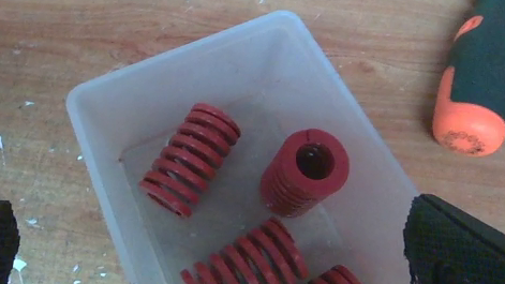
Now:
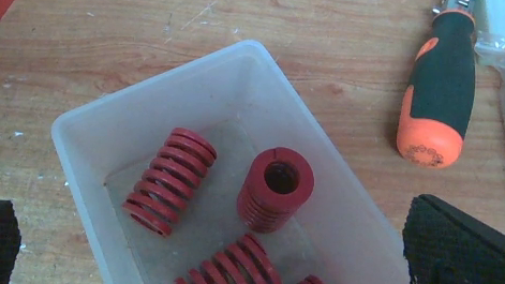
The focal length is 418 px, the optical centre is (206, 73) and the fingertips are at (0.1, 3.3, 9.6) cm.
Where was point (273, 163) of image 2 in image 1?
[306, 146]
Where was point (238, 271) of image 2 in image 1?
[262, 257]
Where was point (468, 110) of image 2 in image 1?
out of view
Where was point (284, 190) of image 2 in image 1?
[317, 175]
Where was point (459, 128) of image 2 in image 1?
[503, 114]
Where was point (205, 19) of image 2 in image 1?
out of view
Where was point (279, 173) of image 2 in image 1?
[311, 156]
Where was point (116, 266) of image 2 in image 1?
[132, 246]
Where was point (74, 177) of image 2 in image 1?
[91, 152]
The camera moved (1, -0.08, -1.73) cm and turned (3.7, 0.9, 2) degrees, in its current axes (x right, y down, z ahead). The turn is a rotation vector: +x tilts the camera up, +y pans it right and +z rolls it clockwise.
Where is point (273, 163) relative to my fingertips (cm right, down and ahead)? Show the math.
In image 1: (306, 146)
Lens distortion: small
Corrected for the turn = (306, 146) rotated by (-3.7, -0.9, -2) degrees = (303, 170)
Parallax in x = 303 - 273 = 30 px
Pixels from centre = 303 - 206 = 97 px
Depth = (focal length * move right - pixels from centre * move ahead) / parallax = (418 * 1 - 97 * (-1.73)) / 30 = (418 - (-167.81)) / 30 = 585.81 / 30 = 19.5 cm
Right of the camera = (x - centre x) * depth / focal length = (273 - 206) * 19.5 / 418 = 3.1 cm
Down from the camera = (y - centre y) * depth / focal length = (163 - 73) * 19.5 / 418 = 4.2 cm
From the fingertips = (right, down, depth) - fingertips = (3.1, 4.2, 19.5) - (0.1, 3.3, 9.6) = (3.0, 0.9, 9.9) cm
Would the fingertips close on that exact spot? no
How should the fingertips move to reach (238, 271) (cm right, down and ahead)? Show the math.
In image 1: (262, 257)
Lens distortion: small
Corrected for the turn = (262, 257) rotated by (-3.7, -0.9, -2) degrees = (264, 288)
Parallax in x = 264 - 238 = 26 px
Pixels from centre = 264 - 206 = 58 px
Depth = (focal length * move right - pixels from centre * move ahead) / parallax = (418 * 1 - 58 * (-1.73)) / 26 = (418 - (-100.34)) / 26 = 518.34 / 26 = 19.9 cm
Right of the camera = (x - centre x) * depth / focal length = (238 - 206) * 19.9 / 418 = 1.5 cm
Down from the camera = (y - centre y) * depth / focal length = (271 - 73) * 19.9 / 418 = 9.4 cm
From the fingertips = (right, down, depth) - fingertips = (1.5, 9.4, 19.9) - (0.1, 3.3, 9.6) = (1.4, 6.1, 10.3) cm
Would the fingertips close on that exact spot? no
